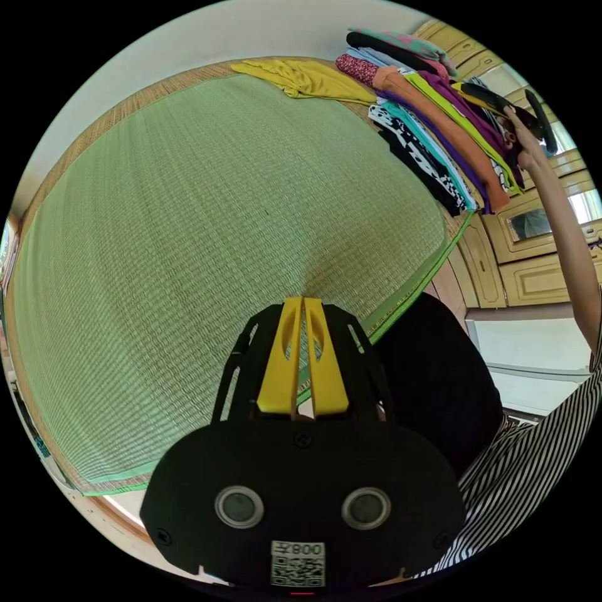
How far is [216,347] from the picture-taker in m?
0.165

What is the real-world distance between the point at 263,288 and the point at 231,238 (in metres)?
0.068

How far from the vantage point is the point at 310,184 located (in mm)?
212

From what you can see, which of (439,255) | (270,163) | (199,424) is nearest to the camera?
(199,424)

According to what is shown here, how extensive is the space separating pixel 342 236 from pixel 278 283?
0.106 m

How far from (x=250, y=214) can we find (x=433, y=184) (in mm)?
413

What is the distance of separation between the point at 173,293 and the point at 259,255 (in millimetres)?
104

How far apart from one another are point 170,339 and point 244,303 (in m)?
0.089

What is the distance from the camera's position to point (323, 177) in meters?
0.219

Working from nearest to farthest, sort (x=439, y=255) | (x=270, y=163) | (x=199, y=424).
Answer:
(x=199, y=424) < (x=270, y=163) < (x=439, y=255)

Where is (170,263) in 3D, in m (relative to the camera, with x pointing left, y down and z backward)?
(0.148, -0.047, -0.156)

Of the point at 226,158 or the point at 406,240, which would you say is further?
the point at 406,240

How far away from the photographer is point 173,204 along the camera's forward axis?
0.159 metres

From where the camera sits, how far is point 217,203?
177mm

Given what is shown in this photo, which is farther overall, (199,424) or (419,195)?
(419,195)

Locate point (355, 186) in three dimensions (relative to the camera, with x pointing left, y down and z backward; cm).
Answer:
(-7.9, -18.9, -23.3)

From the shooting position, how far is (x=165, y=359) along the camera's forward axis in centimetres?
14.5

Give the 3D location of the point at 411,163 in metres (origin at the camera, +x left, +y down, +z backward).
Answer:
(-0.250, -0.333, -0.284)

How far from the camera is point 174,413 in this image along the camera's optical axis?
0.139 m

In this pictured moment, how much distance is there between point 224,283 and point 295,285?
7.6 cm

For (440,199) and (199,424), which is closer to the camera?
(199,424)

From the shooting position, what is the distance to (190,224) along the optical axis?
166 mm

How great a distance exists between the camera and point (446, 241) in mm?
287
